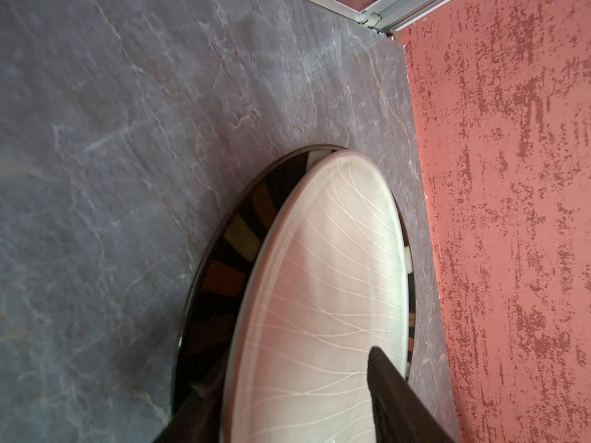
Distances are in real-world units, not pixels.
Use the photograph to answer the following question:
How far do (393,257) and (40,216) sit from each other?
21.2 cm

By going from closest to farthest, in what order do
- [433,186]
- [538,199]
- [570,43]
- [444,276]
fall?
[570,43] < [538,199] < [433,186] < [444,276]

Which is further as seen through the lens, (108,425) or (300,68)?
(300,68)

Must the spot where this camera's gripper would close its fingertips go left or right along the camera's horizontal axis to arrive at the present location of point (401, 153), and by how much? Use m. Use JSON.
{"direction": "right", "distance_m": 0.129}

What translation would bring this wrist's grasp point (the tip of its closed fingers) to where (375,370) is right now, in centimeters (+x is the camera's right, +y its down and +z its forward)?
(2.5, -0.4, -1.2)

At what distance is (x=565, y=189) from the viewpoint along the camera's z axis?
273 mm

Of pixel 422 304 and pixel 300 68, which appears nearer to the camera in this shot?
pixel 300 68

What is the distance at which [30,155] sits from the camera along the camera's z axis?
86 millimetres

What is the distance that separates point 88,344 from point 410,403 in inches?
4.35

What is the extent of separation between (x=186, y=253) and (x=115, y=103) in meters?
0.065

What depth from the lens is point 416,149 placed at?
336 mm

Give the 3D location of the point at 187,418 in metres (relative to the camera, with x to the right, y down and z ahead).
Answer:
(-0.027, 0.047, 0.065)

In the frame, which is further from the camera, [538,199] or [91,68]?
[538,199]

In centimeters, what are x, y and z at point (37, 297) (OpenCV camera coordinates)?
(-8.6, 2.4, 8.6)

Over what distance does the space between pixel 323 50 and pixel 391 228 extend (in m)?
0.146

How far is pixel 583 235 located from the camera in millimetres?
273

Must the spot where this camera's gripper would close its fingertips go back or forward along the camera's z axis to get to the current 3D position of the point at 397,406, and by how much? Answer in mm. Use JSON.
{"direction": "back", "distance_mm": 28}

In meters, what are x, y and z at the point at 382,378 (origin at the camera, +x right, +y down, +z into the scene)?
(0.027, 0.046, 0.077)

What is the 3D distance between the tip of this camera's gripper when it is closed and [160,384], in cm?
6.4

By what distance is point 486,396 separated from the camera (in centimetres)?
40.1

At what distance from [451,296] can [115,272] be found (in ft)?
1.478

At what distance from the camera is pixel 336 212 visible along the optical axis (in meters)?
0.156

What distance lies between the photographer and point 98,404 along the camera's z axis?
0.313 ft

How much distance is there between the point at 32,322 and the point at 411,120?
0.376m

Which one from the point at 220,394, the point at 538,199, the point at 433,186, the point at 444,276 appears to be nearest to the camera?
the point at 220,394

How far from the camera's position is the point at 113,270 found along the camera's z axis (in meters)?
0.100

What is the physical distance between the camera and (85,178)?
0.095 m
